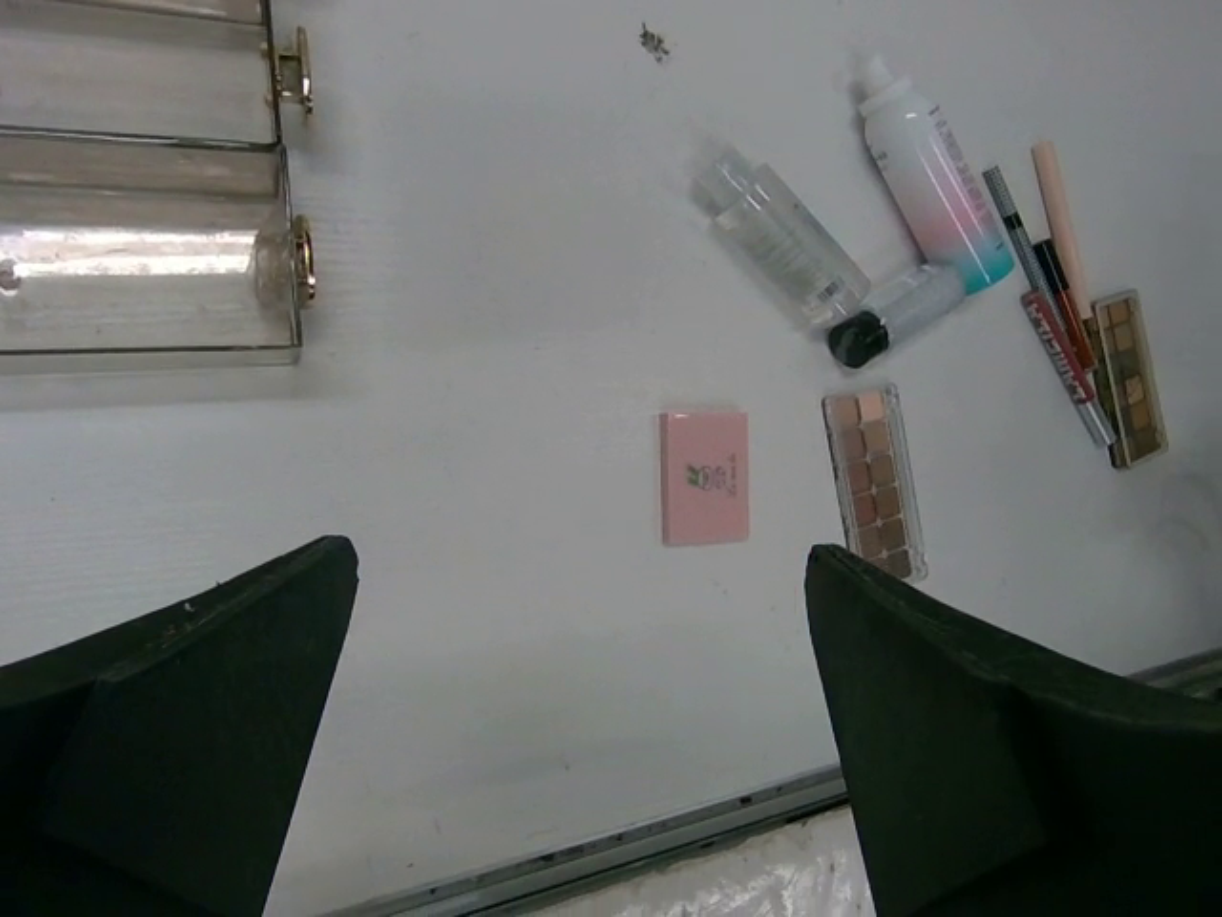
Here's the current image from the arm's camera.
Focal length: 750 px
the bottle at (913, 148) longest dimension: 15.3 cm
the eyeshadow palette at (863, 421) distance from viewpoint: 46.7 cm
